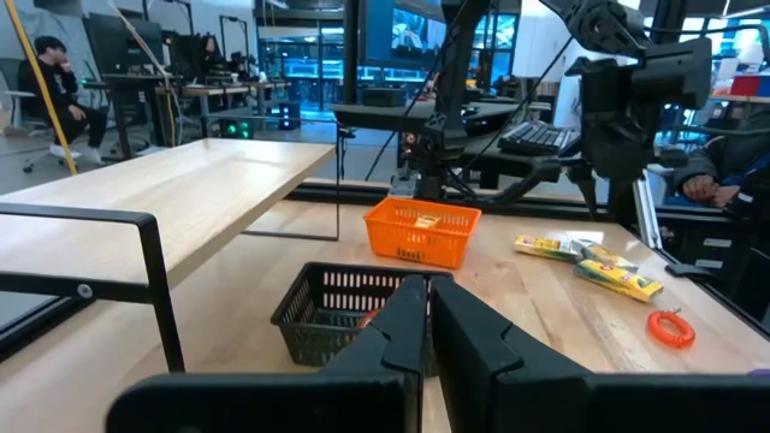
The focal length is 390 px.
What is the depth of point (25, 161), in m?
3.124
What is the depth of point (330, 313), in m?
0.422
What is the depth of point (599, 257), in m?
0.544
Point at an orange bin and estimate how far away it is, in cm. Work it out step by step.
Position in the image: (434, 245)
Endpoints: (367, 223), (468, 239)
Apparent size = √((468 − 367)² + (239 − 223)²) = 102 px
Physical size ≈ 14.2 cm
Depth = focal length × physical size / apparent size = 390 × 14.2 / 102 = 54.3 cm
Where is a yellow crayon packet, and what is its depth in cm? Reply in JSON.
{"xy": [634, 286], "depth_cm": 47.7}
